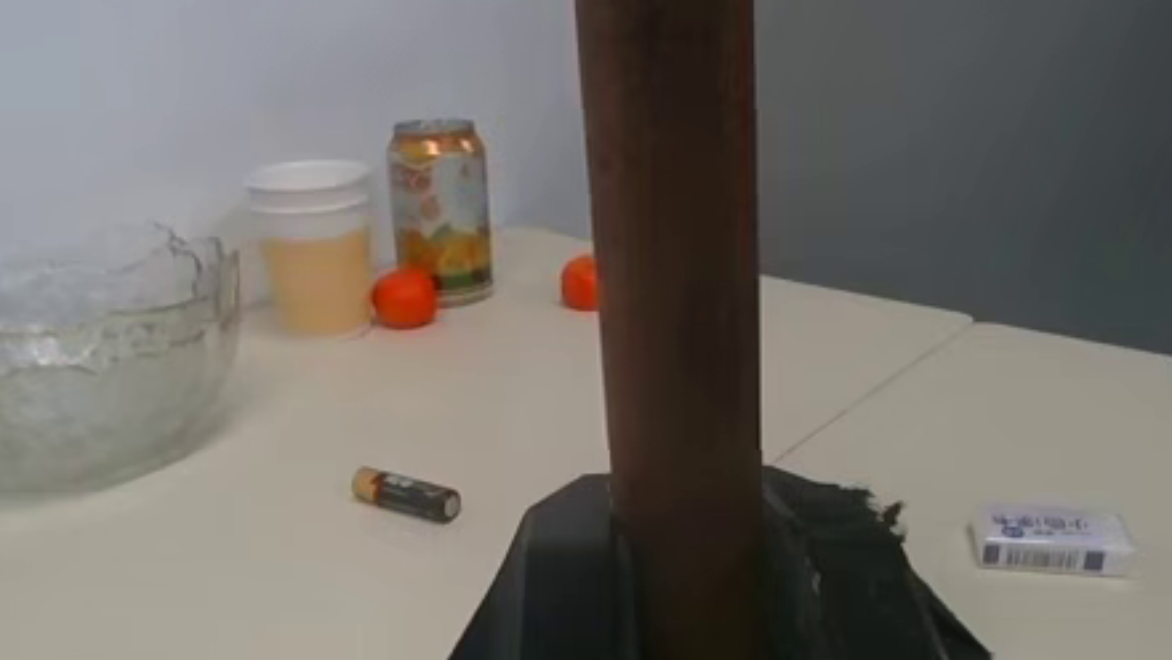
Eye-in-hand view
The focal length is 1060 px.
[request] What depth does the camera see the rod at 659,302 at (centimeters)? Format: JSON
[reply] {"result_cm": 7.5}
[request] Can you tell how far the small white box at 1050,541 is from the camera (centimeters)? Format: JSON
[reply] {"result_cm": 37.7}
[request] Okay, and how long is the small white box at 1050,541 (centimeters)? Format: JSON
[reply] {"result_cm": 5.4}
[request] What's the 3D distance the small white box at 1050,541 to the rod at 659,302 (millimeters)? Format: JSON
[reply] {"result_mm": 346}
